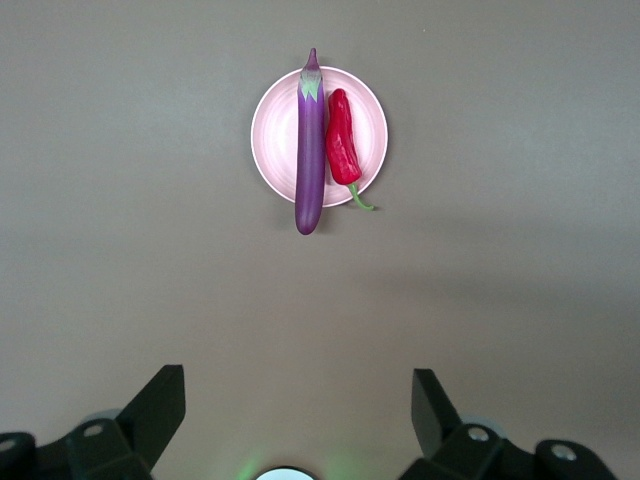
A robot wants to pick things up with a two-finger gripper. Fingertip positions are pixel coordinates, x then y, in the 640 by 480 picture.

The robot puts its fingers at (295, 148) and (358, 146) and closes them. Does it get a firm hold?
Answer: Yes

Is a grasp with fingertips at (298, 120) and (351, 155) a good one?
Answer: No

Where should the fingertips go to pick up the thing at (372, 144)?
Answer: [[296, 143], [358, 145]]

